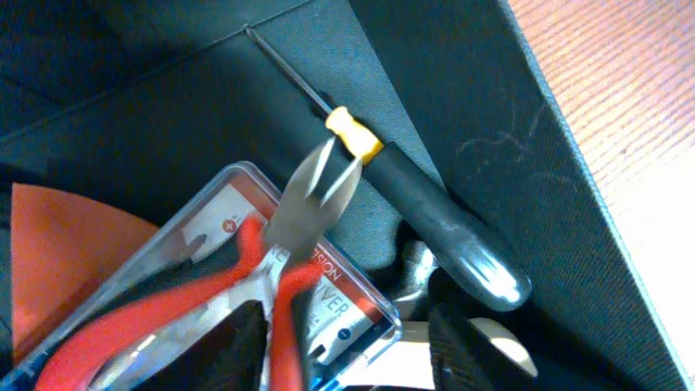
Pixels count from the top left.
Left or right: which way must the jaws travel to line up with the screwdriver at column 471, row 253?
Right

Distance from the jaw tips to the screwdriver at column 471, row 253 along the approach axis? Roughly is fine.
Roughly 0.03 metres

